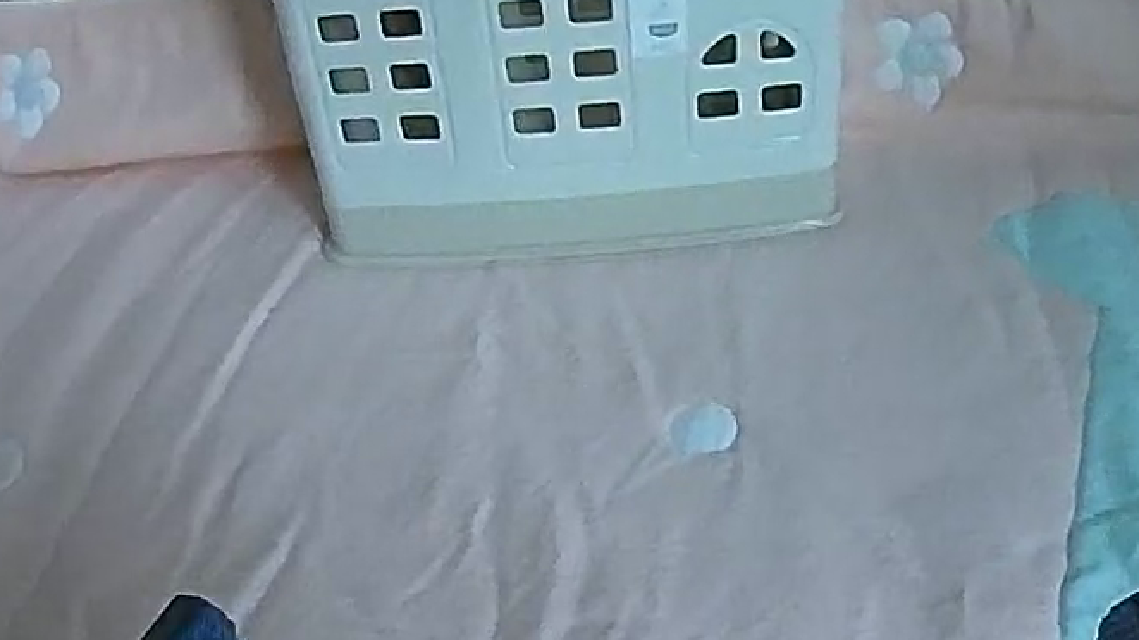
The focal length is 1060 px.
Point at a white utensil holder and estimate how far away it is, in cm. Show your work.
Location: (534, 57)
Endpoints: (290, 74), (842, 5)
Apparent span = √((842 − 290)² + (74 − 5)²) = 556 px
Real span ≈ 18.9 cm
Depth = focal length × real span / apparent span = 1060 × 18.9 / 556 = 36.0 cm
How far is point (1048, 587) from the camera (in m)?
0.247
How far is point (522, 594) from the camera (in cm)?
25.7
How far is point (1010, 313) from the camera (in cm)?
34.0
